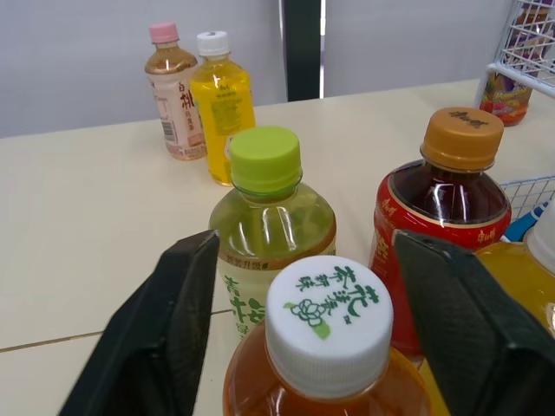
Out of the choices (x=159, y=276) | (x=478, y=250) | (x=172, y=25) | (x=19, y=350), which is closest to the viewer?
(x=159, y=276)

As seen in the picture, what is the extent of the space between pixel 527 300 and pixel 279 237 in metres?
0.088

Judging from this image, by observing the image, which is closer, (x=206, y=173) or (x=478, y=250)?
(x=478, y=250)

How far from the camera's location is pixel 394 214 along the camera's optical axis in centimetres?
16.4

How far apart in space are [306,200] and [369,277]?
0.236 ft

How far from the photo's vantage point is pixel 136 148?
0.469m

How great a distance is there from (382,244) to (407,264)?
82 mm

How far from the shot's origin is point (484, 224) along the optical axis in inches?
5.77

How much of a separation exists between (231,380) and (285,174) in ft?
0.252

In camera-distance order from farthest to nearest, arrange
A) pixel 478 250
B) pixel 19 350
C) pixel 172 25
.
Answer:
pixel 172 25 > pixel 19 350 > pixel 478 250

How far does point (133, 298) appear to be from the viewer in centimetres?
7.0

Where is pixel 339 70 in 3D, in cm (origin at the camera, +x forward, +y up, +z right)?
(74.1, 29.7, 12.9)

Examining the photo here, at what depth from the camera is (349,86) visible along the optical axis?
76.6 cm

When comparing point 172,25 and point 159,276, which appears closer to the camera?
point 159,276

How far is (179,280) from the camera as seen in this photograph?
0.074 meters

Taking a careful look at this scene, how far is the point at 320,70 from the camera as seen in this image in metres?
0.719

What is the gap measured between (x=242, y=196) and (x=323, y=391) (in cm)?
9.2

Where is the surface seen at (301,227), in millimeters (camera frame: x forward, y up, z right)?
(149, -9, 9)

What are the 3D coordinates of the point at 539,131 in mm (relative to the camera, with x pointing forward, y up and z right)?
(449, 101, 344)

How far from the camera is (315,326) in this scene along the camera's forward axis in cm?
7.7

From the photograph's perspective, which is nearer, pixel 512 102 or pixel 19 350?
pixel 19 350

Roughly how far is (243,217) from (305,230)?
0.028 meters

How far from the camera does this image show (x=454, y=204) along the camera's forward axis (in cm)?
15.0
